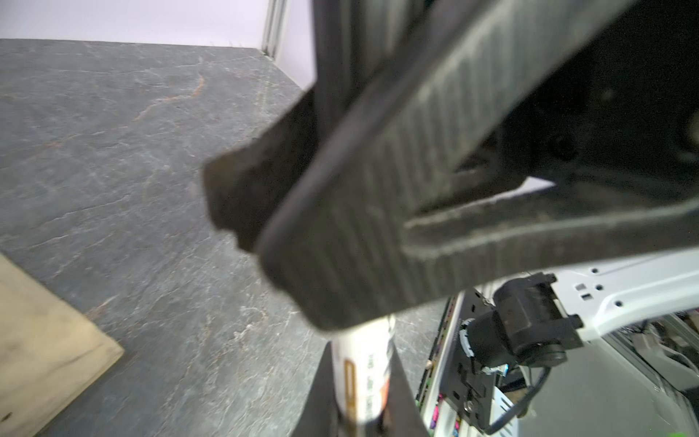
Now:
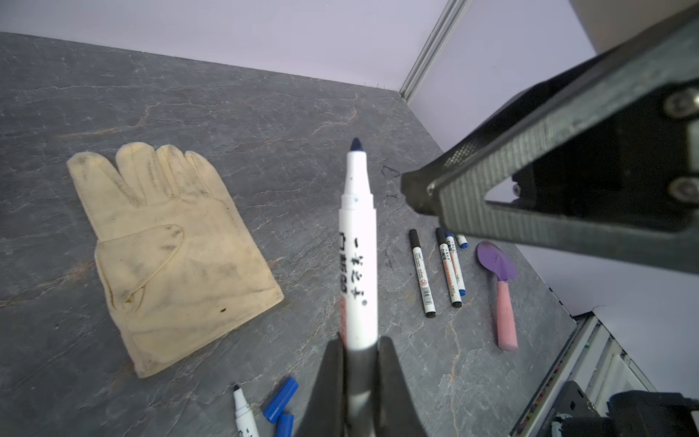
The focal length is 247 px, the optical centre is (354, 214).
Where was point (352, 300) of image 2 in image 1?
moved
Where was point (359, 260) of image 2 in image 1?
moved
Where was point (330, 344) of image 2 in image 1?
on the gripper
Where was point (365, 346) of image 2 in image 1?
moved
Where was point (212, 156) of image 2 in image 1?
out of view
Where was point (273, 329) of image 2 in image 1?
[115, 399]
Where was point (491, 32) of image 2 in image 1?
out of view
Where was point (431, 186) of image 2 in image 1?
moved
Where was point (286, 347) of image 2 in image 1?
[142, 411]
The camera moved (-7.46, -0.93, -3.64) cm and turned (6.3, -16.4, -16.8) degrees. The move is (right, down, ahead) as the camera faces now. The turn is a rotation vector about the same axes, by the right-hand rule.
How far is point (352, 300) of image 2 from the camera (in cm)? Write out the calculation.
In image 1: it moved, so can't triangulate
Estimated depth ≈ 7.8 cm
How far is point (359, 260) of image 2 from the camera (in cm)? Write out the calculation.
In image 1: it moved, so can't triangulate
Estimated depth ≈ 7.8 cm
